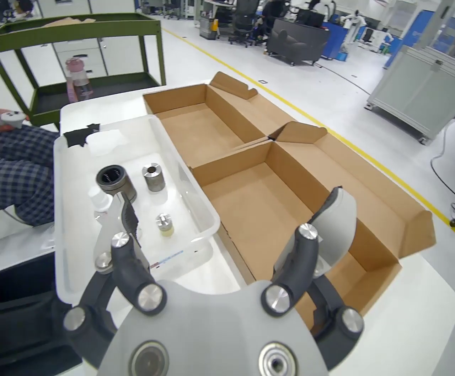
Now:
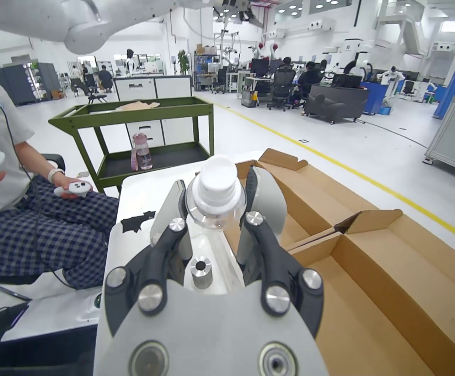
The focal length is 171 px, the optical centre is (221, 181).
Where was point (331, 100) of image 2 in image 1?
[293, 38]
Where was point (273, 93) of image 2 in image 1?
[235, 23]
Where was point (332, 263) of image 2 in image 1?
[266, 168]
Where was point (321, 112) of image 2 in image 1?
[282, 51]
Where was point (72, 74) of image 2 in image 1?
out of view
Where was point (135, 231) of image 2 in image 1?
[82, 145]
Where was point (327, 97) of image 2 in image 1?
[290, 34]
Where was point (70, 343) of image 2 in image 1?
[39, 270]
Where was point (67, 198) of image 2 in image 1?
[1, 132]
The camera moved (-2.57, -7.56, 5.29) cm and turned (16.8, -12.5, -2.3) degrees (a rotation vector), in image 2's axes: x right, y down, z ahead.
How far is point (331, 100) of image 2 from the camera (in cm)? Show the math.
Same point in image 1: (293, 38)
Lens distortion: too large to triangulate
Estimated depth ≈ 324.5 cm
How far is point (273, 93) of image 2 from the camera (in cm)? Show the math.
Same point in image 1: (235, 23)
Lens distortion: too large to triangulate
Estimated depth ≈ 447.5 cm
